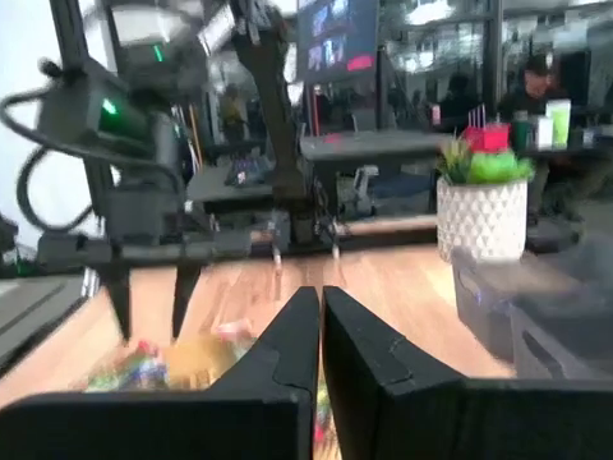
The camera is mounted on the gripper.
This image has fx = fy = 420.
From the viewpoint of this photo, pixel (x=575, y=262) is 59 cm away.
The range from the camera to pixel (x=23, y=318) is 60 cm.
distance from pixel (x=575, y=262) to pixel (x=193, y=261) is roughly 52 cm
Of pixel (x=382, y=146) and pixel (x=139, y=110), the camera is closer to pixel (x=139, y=110).
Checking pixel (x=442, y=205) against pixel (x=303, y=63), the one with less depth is pixel (x=442, y=205).
